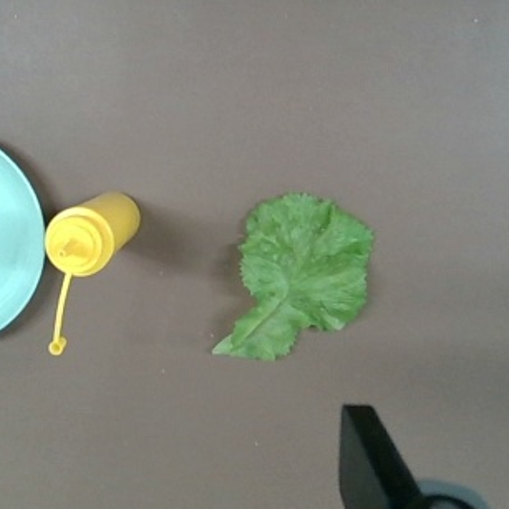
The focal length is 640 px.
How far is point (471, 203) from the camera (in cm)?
55.2
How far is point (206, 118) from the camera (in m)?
0.563
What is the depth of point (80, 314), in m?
0.587
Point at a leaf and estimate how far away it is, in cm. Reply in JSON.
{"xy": [307, 249], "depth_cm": 55.5}
